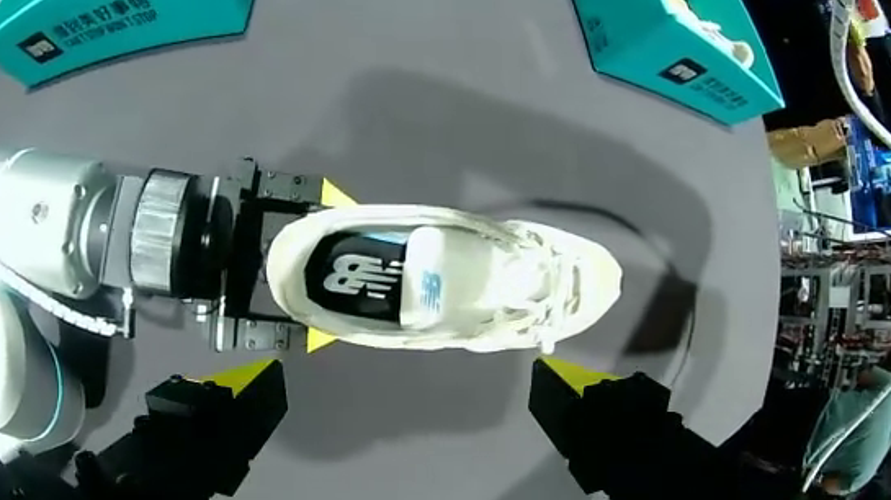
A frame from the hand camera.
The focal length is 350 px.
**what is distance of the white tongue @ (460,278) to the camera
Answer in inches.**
8.5 inches

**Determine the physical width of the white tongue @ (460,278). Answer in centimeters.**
6.3 centimeters

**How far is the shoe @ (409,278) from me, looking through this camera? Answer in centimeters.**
21.1 centimeters

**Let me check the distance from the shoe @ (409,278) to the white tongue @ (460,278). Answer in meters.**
0.032 meters

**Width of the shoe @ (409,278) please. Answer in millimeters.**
84 millimeters

